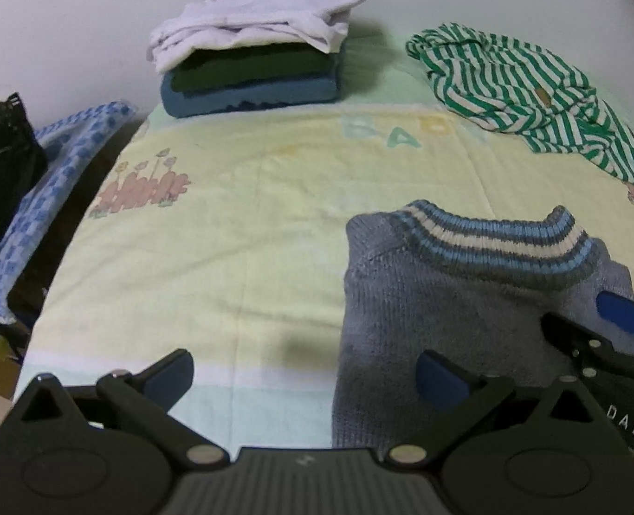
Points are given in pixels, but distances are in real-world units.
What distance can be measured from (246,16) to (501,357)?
14.72 inches

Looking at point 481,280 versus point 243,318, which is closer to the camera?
point 481,280

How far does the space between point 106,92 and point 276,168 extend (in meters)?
0.535

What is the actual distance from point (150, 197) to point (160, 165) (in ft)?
0.176

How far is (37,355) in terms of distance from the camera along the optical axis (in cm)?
23.4

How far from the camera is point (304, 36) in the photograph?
294 millimetres

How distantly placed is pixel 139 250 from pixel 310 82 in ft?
0.852

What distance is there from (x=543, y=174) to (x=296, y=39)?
0.289 meters

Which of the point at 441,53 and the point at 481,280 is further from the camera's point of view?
the point at 441,53

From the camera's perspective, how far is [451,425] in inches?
2.69

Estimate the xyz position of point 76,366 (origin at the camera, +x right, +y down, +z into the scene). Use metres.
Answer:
(-0.201, 0.090, 0.226)

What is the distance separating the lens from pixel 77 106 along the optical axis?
22.93 inches

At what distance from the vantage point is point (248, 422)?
0.198 meters

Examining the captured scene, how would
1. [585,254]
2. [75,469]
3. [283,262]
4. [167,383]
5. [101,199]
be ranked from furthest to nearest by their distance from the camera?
[101,199] → [283,262] → [585,254] → [167,383] → [75,469]

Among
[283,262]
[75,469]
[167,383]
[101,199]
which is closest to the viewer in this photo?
[75,469]

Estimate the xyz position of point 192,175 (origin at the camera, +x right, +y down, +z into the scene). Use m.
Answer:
(-0.130, -0.086, 0.338)

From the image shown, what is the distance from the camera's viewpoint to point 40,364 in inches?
8.99

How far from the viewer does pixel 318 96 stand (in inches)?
14.96

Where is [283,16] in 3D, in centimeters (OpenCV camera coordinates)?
(-3.2, -24.7, 28.8)

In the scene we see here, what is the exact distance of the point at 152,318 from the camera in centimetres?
24.6

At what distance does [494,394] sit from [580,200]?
31.1cm

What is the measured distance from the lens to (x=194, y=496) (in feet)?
0.147

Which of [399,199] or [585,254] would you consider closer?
[585,254]
